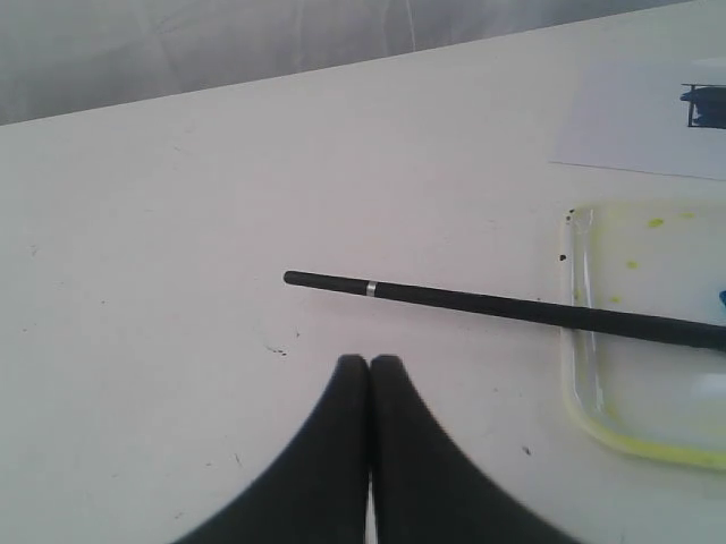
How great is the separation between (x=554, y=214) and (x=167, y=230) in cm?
29.8

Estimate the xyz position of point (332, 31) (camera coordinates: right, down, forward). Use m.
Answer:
(-0.037, -0.281, 0.729)

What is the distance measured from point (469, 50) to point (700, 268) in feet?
1.32

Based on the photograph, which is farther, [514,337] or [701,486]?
[514,337]

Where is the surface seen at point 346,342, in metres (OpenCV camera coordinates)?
(-0.009, 0.056, 0.327)

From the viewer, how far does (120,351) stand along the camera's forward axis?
354 mm

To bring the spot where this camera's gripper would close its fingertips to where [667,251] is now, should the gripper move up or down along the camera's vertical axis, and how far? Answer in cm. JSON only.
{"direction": "up", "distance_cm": 2.9}

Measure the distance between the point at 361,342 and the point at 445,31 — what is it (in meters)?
0.54

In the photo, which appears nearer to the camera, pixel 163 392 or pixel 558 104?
pixel 163 392

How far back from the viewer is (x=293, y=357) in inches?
12.81

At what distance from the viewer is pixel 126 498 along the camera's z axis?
27.3 cm

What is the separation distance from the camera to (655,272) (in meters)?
0.33

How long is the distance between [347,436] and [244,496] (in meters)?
0.02

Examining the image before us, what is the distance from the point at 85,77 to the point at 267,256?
0.49 m

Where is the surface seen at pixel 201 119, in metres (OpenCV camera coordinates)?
(-0.175, -0.139, 0.613)

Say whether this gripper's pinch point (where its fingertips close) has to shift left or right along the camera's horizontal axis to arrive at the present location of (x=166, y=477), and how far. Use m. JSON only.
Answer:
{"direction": "left", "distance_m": 0.098}

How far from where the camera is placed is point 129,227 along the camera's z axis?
0.47 m

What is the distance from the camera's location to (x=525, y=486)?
0.804 ft

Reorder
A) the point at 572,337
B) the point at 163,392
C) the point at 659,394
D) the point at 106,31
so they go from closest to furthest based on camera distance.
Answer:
the point at 659,394 → the point at 572,337 → the point at 163,392 → the point at 106,31

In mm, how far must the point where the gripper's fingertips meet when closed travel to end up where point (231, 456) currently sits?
189

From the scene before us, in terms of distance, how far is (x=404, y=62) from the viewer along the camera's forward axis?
65.1cm

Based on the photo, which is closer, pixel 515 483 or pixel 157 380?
pixel 515 483

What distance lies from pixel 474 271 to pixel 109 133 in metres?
0.46

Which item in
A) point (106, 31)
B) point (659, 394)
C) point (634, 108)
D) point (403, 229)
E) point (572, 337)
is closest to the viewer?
point (659, 394)

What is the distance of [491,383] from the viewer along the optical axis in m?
0.29

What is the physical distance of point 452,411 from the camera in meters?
0.28

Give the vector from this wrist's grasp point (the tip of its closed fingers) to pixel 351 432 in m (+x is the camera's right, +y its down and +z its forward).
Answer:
(-0.003, -0.004, -0.034)
